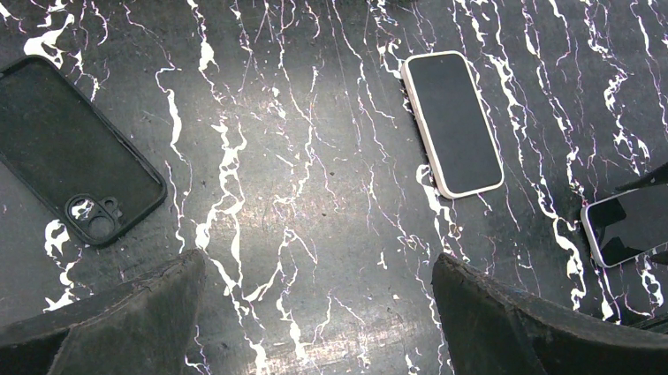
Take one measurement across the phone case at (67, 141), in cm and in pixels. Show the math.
Real size ≈ 7.6 cm
Edge pixels: (25, 184), (98, 111)
Size in pixels = √((98 - 25)² + (184 - 111)²) = 103 px
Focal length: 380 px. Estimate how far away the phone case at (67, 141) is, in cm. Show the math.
Depth = focal length · real size / size in pixels = 380 · 7.6 / 103 = 28.0 cm
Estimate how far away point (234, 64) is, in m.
0.345
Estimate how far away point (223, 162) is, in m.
0.328
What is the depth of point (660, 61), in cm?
50.5
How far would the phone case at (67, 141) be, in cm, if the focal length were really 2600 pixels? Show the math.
Depth = focal length · real size / size in pixels = 2600 · 7.6 / 103 = 191.8 cm
